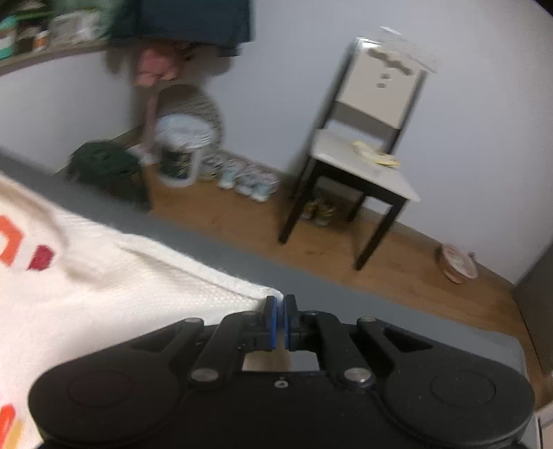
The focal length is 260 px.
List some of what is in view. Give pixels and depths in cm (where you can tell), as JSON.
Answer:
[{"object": "small basket", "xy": [457, 264], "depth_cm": 127.9}, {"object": "pale-seated chair", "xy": [363, 164], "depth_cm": 85.2}, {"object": "sweater", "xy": [119, 294]}]

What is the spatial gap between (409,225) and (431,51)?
3.403ft

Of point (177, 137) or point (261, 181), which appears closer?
point (177, 137)

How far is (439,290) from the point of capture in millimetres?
1128

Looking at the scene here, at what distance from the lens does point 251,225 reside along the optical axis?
103.6 cm

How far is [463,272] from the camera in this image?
4.059 ft

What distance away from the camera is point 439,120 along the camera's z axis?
1073 mm

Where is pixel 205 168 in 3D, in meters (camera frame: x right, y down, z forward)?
(-0.326, -0.259, 1.138)

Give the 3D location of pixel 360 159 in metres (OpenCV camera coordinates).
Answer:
(0.303, -0.241, 0.886)

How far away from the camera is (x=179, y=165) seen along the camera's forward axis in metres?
1.02

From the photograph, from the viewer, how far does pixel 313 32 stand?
0.97 m

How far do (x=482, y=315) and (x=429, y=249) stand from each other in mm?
550

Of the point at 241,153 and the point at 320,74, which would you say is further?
the point at 241,153

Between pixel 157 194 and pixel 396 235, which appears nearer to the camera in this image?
pixel 157 194

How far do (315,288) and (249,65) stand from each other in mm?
1214

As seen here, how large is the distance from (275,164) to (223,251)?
1.19m

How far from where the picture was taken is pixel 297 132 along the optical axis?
128.8 centimetres

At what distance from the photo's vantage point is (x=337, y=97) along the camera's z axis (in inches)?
41.37
